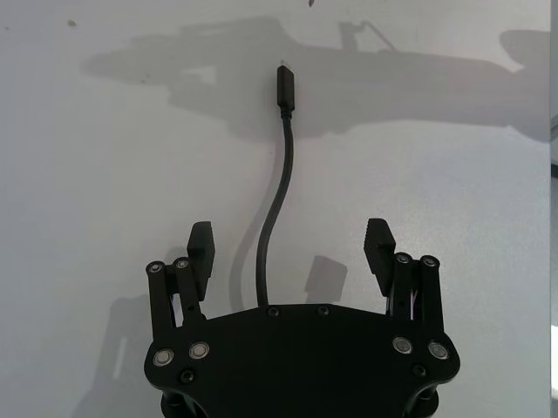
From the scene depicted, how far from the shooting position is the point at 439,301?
0.443 feet

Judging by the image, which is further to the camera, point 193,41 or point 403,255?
point 193,41

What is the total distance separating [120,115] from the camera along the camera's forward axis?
209mm

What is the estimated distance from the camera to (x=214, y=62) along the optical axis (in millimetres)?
235

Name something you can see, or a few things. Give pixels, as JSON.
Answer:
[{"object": "cable", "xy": [277, 196]}]

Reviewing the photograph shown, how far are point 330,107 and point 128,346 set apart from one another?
7.37 inches

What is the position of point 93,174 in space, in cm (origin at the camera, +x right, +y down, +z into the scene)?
(-10.4, -2.0, 19.2)

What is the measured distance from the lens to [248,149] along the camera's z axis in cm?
21.1

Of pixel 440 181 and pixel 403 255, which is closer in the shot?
pixel 403 255

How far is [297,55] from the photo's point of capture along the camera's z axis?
0.813ft

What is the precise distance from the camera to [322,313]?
11.4 cm

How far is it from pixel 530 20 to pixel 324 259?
30.3 centimetres

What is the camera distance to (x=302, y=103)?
0.231m

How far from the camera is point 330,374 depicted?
0.095 meters

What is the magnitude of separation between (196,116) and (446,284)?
18.0 cm

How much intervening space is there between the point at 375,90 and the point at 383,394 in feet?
0.686

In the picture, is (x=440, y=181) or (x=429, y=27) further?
(x=429, y=27)

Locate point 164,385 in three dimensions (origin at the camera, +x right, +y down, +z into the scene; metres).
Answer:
(-0.031, 0.048, 0.094)
